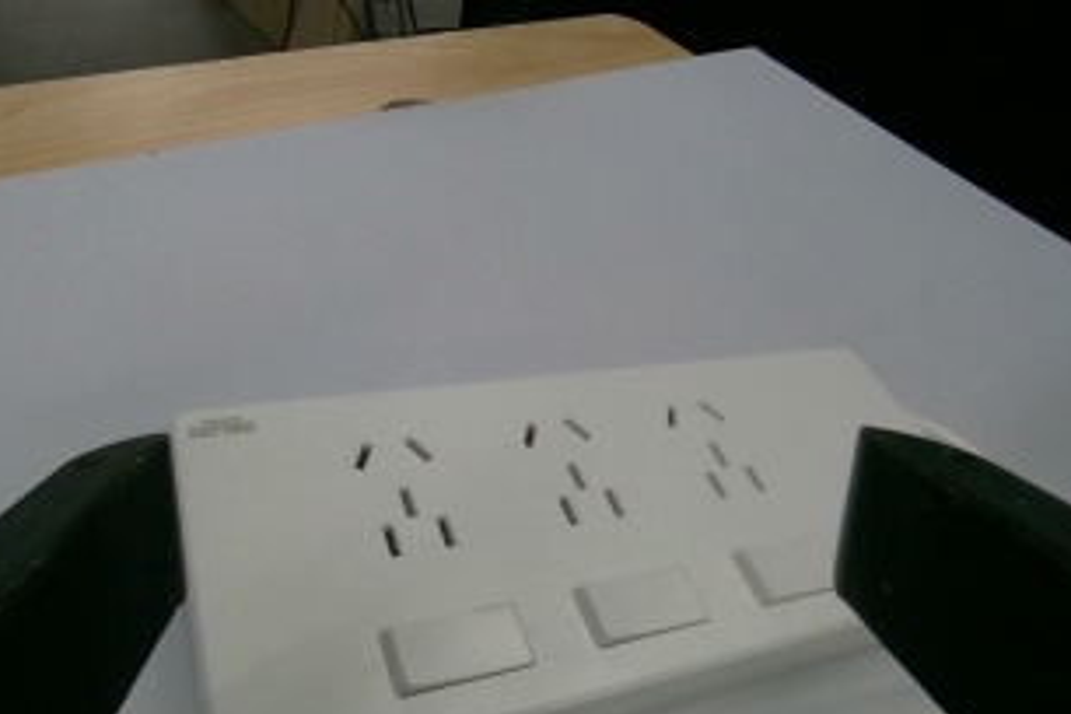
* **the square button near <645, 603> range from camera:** 7in
